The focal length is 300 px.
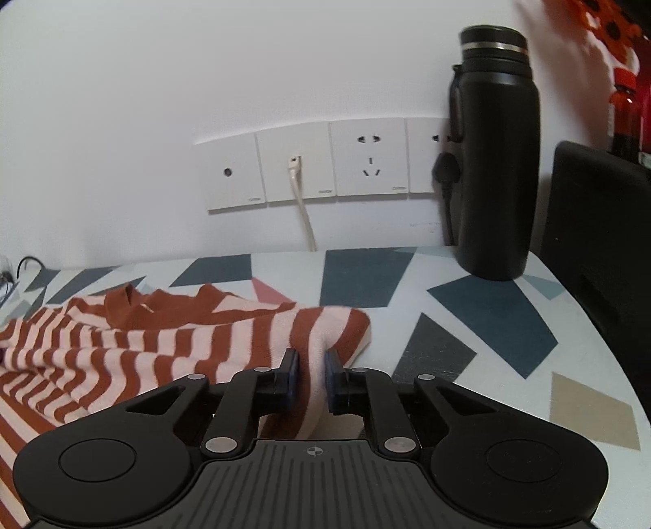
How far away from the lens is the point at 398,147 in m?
0.305

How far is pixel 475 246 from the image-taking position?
267 millimetres

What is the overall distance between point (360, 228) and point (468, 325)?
18.8cm

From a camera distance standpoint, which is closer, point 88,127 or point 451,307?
point 451,307

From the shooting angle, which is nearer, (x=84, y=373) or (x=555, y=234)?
(x=84, y=373)

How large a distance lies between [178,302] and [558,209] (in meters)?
0.434

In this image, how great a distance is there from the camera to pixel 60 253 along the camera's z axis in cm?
44.3

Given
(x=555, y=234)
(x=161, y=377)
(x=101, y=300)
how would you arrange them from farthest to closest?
1. (x=101, y=300)
2. (x=555, y=234)
3. (x=161, y=377)

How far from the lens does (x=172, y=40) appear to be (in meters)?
0.266

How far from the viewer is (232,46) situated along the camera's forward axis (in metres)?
0.270

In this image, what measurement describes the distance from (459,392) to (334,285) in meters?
0.222

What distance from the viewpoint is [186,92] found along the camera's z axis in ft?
0.988

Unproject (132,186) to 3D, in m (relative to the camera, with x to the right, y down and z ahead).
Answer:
(-0.253, -0.133, 0.362)

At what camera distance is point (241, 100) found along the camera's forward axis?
304 mm

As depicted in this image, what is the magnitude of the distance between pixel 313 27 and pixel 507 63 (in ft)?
0.691

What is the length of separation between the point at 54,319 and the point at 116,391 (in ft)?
0.735

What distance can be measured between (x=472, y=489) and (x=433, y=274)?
27.1 cm

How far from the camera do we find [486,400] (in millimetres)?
69

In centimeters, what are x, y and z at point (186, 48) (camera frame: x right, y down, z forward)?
(-15.6, -29.0, 27.1)

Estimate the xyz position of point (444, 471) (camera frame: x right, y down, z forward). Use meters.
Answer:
(0.026, 0.036, 0.045)

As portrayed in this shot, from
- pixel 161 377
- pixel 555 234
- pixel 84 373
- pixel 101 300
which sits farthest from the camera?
pixel 101 300

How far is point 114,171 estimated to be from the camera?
13.87 inches

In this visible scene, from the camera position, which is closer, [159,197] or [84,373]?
[84,373]
